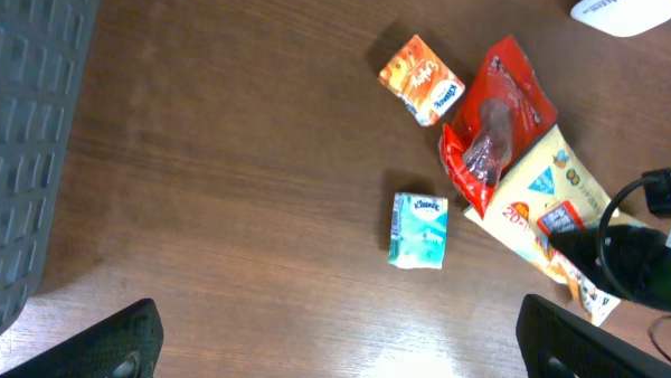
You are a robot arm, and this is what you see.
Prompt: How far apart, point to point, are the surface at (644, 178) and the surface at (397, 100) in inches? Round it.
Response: The surface at (397, 100) lies at a distance from the surface at (644, 178) of about 10 inches.

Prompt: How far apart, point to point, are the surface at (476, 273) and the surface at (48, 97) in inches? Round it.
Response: The surface at (48, 97) lies at a distance from the surface at (476, 273) of about 17 inches.

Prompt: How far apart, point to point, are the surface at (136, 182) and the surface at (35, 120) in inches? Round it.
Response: The surface at (35, 120) lies at a distance from the surface at (136, 182) of about 4 inches.

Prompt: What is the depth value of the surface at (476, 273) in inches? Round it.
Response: The distance between the camera and the surface at (476, 273) comes out to 16 inches.

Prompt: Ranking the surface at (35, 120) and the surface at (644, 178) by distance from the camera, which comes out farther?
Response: Given the surface at (35, 120) and the surface at (644, 178), the farther one from the lens is the surface at (644, 178).

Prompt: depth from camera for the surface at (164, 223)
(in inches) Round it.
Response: Looking through the camera, the surface at (164, 223) is about 14 inches away.

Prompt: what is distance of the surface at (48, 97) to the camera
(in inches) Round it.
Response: The photo places the surface at (48, 97) at a depth of 11 inches.

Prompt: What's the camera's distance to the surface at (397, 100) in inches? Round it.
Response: The surface at (397, 100) is at a depth of 15 inches.

